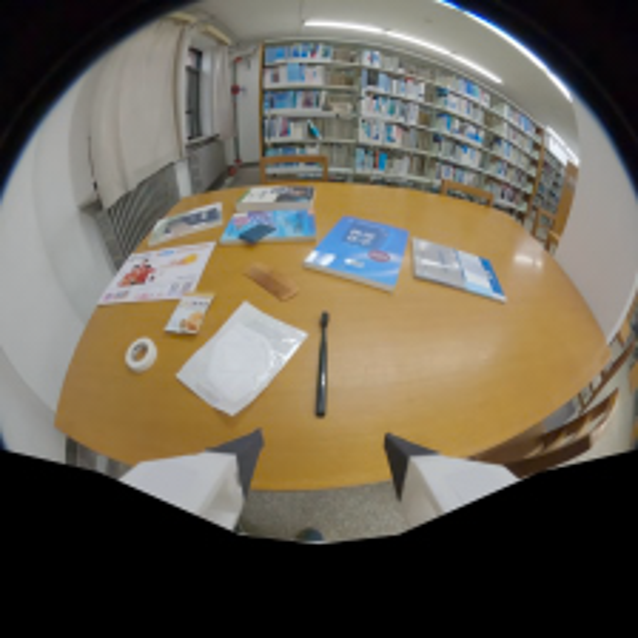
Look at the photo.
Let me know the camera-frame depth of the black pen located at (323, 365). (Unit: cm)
37.3
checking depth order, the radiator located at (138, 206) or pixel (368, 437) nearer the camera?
pixel (368, 437)
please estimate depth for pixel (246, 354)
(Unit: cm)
38.5
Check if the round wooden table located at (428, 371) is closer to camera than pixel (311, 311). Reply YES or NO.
YES.
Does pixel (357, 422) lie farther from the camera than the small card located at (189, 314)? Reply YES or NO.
NO.
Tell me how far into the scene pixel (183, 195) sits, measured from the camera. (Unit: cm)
242.3
